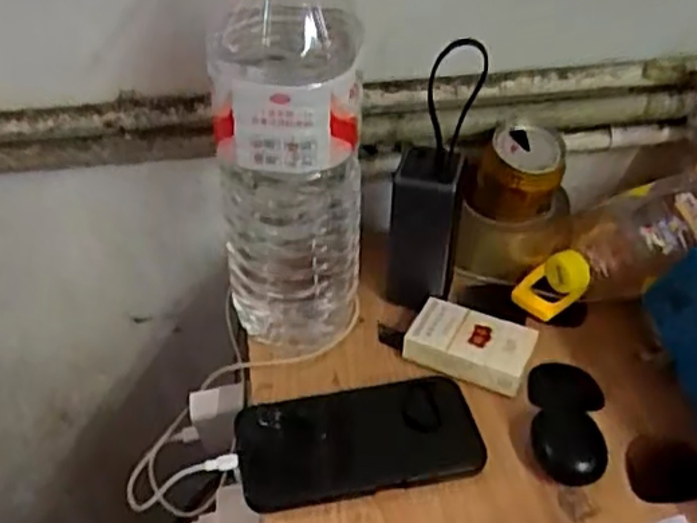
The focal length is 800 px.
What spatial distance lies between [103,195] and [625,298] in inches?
17.42

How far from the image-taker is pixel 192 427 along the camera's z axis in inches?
26.81

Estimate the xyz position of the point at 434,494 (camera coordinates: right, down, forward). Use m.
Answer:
(0.057, 0.156, 0.552)

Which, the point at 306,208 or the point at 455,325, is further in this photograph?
the point at 455,325

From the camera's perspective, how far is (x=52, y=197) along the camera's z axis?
665 millimetres

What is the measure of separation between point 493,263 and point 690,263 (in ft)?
0.661

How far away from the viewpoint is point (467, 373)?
61.4 cm

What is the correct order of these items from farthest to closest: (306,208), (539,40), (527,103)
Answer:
1. (539,40)
2. (527,103)
3. (306,208)

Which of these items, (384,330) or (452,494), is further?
(384,330)

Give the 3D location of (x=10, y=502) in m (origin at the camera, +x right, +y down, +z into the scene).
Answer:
(-0.426, 0.302, 0.990)

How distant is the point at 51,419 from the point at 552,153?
24.43 inches

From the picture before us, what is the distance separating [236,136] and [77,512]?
72.1 centimetres

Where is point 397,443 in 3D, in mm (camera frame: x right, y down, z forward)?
(47, 179, 805)

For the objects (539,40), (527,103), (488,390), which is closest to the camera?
(488,390)

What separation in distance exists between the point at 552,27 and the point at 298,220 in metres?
0.372

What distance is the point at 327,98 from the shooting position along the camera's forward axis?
48.6 cm

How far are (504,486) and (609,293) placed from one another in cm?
20.2

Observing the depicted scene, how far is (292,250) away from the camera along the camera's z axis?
0.580 metres

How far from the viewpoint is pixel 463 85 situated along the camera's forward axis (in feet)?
2.210

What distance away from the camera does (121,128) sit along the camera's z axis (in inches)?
24.94

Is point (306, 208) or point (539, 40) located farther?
point (539, 40)

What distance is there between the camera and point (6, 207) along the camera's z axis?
26.26 inches

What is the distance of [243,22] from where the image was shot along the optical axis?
534 mm
